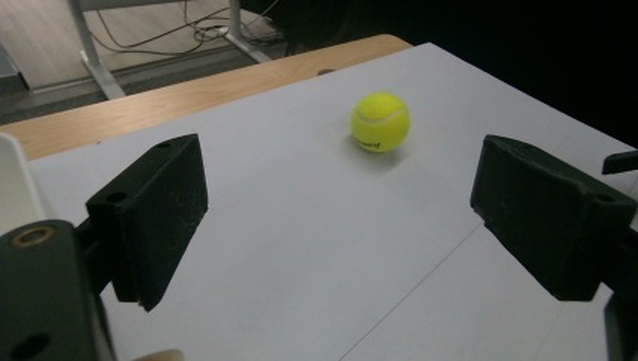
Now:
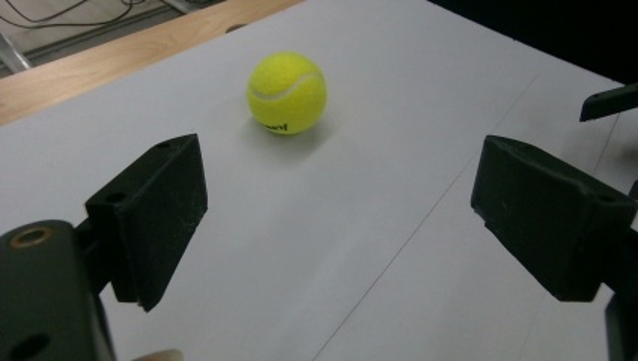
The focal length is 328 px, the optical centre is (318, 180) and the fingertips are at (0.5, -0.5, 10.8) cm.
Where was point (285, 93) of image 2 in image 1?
[384, 120]
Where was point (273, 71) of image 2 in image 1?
[377, 103]
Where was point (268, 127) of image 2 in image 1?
[364, 143]
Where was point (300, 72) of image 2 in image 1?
[396, 107]
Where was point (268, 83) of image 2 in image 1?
[373, 111]
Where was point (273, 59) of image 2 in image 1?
[377, 96]
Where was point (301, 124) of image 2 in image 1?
[390, 145]
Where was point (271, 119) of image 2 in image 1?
[368, 138]
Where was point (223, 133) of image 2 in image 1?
[324, 145]
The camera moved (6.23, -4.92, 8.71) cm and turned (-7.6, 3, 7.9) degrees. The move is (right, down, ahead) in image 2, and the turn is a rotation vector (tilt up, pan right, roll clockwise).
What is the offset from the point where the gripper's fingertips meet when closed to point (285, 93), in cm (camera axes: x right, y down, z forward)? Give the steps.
Match in image 1: (384, 120)
Lens distortion: small
Corrected for the turn = (384, 120) rotated by (7.6, -3, -7.9) degrees = (356, 67)
Parallax in x = 356 − 285 = 71 px
Pixels from centre = 356 − 318 = 38 px
Depth = (focal length × move right − pixels from centre × move ahead) ÷ parallax = (328 × 6.23 − 38 × 8.71) ÷ 71 = (2043.44 − 330.98) ÷ 71 = 1712.46 ÷ 71 = 24.1 cm
Right of the camera = (x − centre x) × depth ÷ focal length = (285 − 318) × 24.1 ÷ 328 = -2.4 cm
Down from the camera = (y − centre y) × depth ÷ focal length = (93 − 180) × 24.1 ÷ 328 = -6.4 cm
From the fingertips = (right, down, depth) − fingertips = (-2.4, -6.4, 24.1) − (0.5, -0.5, 10.8) = (-2.9, -5.9, 13.3) cm
If I closed now, would that point be between the fingertips? no
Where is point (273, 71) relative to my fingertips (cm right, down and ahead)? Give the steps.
Match in image 1: (377, 103)
Lens distortion: small
Corrected for the turn = (377, 103) rotated by (7.6, -3, -7.9) degrees = (347, 50)
Parallax in x = 347 − 273 = 74 px
Pixels from centre = 347 − 318 = 29 px
Depth = (focal length × move right − pixels from centre × move ahead) ÷ parallax = (328 × 6.23 − 29 × 8.71) ÷ 74 = (2043.44 − 252.59) ÷ 74 = 1790.85 ÷ 74 = 24.2 cm
Right of the camera = (x − centre x) × depth ÷ focal length = (273 − 318) × 24.2 ÷ 328 = -3.3 cm
Down from the camera = (y − centre y) × depth ÷ focal length = (71 − 180) × 24.2 ÷ 328 = -8.0 cm
From the fingertips = (right, down, depth) − fingertips = (-3.3, -8.0, 24.2) − (0.5, -0.5, 10.8) = (-3.8, -7.5, 13.4) cm
If I closed now, would that point be between the fingertips? no
